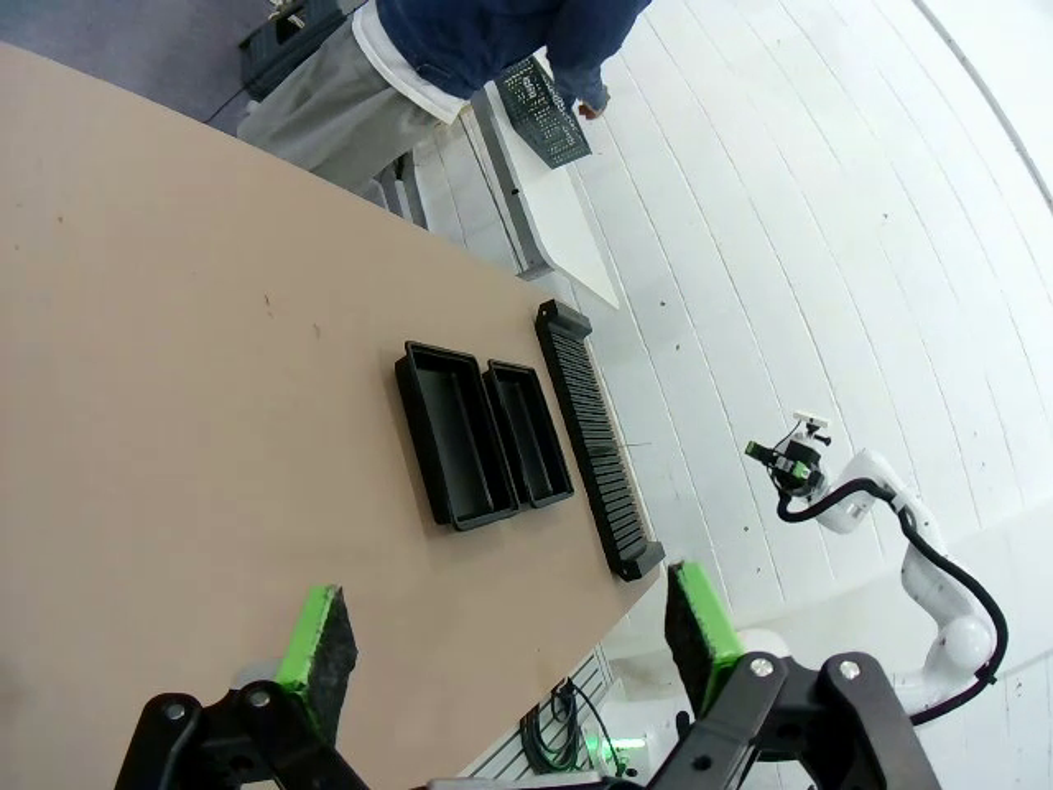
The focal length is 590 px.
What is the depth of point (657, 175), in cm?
211.4
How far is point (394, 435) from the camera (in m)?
0.545
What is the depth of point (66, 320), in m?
0.278
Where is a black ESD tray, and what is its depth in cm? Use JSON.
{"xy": [463, 461], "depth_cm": 63.4}
